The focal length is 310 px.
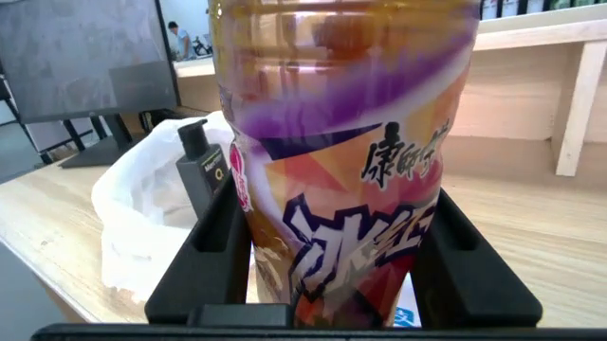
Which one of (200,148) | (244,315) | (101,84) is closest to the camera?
(244,315)

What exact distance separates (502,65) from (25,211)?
0.905 m

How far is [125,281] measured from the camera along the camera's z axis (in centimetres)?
31.9

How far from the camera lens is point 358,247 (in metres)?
0.075

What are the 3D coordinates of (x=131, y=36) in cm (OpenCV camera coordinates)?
(-37.3, -28.9, 66.5)

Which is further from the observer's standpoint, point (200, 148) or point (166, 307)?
point (200, 148)

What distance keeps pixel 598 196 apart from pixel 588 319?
174mm

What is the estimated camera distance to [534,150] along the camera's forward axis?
17.38 inches

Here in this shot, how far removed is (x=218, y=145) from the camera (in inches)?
16.57

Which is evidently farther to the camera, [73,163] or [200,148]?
[73,163]

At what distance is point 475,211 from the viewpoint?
0.357 m

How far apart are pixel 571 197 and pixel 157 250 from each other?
0.467 metres

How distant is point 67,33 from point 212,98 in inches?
13.64

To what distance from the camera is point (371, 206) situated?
7.0 centimetres

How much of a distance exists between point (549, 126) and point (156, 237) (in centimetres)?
55.7

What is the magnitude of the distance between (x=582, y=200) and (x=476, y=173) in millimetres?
113

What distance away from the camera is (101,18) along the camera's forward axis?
67.0 centimetres

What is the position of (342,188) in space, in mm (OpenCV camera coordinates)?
(9, 4, 67)

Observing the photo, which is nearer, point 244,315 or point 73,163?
point 244,315

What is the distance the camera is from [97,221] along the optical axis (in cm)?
51.3

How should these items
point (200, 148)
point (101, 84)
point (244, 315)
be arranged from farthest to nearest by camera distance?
1. point (101, 84)
2. point (200, 148)
3. point (244, 315)

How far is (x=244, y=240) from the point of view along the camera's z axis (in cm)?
9.3

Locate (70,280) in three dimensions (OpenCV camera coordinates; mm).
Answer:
(-301, 145, 396)
